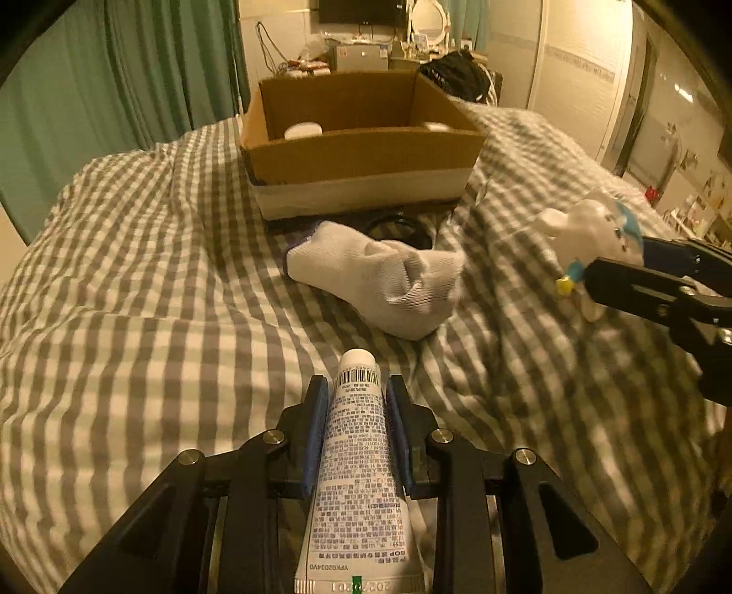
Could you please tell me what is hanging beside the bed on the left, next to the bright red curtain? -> The curtain is green, not red.
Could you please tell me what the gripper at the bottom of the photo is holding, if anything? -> The gripper is holding a white tube covered in printed text.
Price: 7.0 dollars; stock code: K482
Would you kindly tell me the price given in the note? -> 7.0 dollars
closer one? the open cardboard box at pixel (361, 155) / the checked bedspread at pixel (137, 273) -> checked bedspread
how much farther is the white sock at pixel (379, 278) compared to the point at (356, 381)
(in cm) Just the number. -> 4.2
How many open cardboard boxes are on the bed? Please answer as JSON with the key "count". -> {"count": 1}
